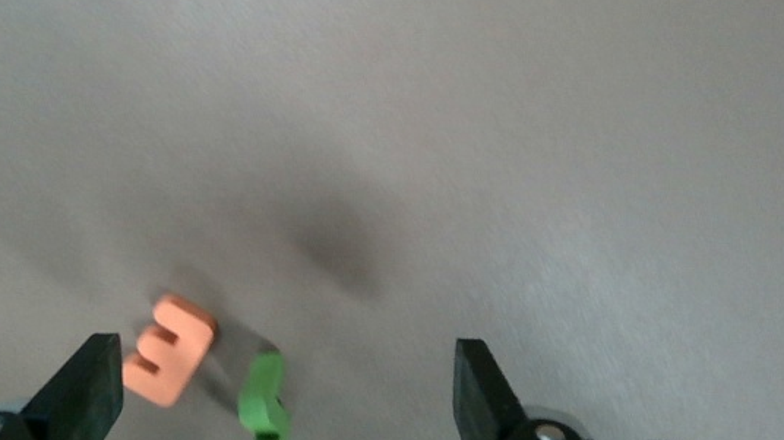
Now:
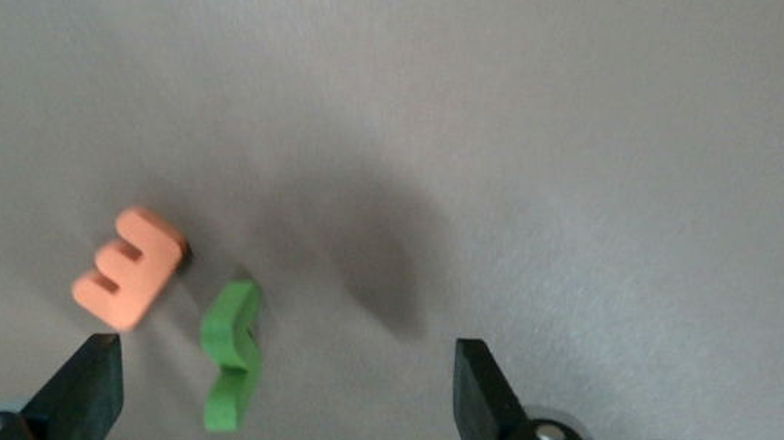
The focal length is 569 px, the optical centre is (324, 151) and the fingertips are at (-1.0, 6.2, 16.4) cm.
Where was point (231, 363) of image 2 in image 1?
[265, 429]
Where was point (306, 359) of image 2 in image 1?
[329, 416]
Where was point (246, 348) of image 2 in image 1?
[276, 413]
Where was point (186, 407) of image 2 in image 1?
out of view
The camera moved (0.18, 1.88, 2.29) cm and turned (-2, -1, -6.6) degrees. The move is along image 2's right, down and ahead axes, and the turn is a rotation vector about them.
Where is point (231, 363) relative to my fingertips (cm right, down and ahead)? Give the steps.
Same point in image 1: (265, 429)
Lens distortion: small
With the camera's turn undone = (265, 429) rotated by (2, 1, 6.6) degrees = (246, 396)
Disparity in y = 396 - 363 = 33 px
Pixels from centre = 396 - 151 = 245 px
Depth = (focal length * move down - pixels from centre * move ahead) / disparity = (569 * 1.88 - 245 * 2.29) / 33 = (1069.72 - 561.05) / 33 = 508.67 / 33 = 15.4 cm
Right of the camera = (x - centre x) * depth / focal length = (231 - 324) * 15.4 / 569 = -2.5 cm
Down from the camera = (y - centre y) * depth / focal length = (363 - 151) * 15.4 / 569 = 5.7 cm
From the fingertips = (right, down, depth) - fingertips = (-2.5, 5.7, 15.4) - (-1.0, 6.2, 16.4) = (-1.5, -0.5, -1.0) cm
Between the fingers? yes
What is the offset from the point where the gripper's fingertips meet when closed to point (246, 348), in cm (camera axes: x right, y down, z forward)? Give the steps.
Same point in image 1: (276, 413)
Lens distortion: small
With the camera's turn undone = (276, 413) rotated by (2, 1, 6.6) degrees = (258, 382)
Disparity in y = 382 - 348 = 34 px
Pixels from centre = 382 - 151 = 231 px
Depth = (focal length * move down - pixels from centre * move ahead) / disparity = (569 * 1.88 - 231 * 2.29) / 34 = (1069.72 - 528.99) / 34 = 540.73 / 34 = 15.9 cm
Right of the camera = (x - centre x) * depth / focal length = (246 - 324) * 15.9 / 569 = -2.2 cm
Down from the camera = (y - centre y) * depth / focal length = (348 - 151) * 15.9 / 569 = 5.5 cm
From the fingertips = (right, down, depth) - fingertips = (-2.2, 5.5, 15.9) - (-1.0, 6.2, 16.4) = (-1.2, -0.7, -0.5) cm
Between the fingers? yes
